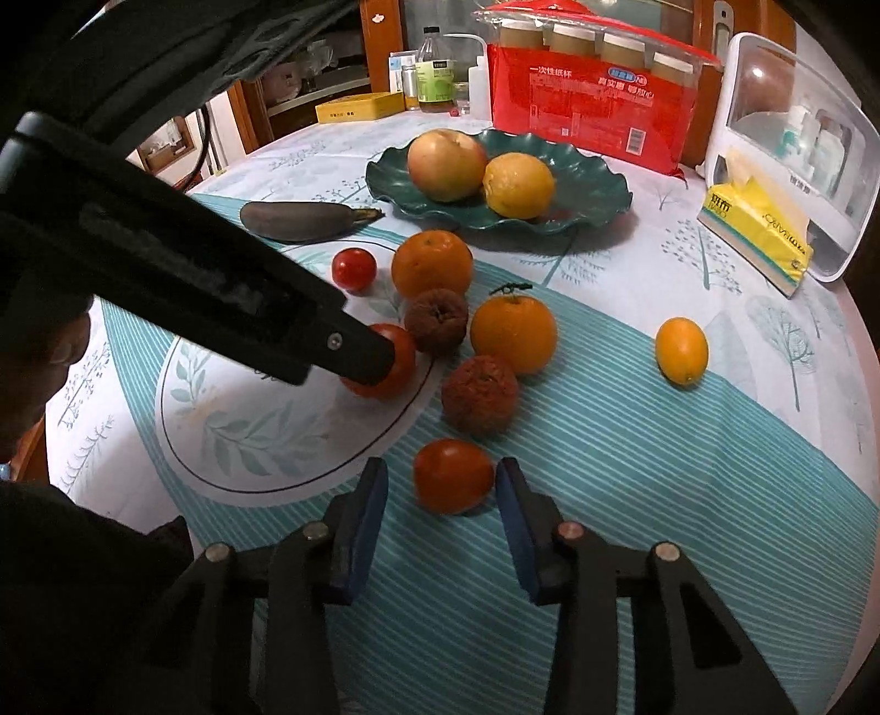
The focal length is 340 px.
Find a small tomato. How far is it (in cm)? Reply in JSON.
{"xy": [454, 476], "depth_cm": 11.1}
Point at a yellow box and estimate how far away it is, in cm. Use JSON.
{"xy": [358, 108], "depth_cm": 48.9}
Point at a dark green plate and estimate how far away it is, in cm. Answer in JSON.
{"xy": [594, 193], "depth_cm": 25.4}
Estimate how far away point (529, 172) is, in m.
0.195
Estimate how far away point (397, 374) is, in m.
0.141
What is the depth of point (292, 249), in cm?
23.6
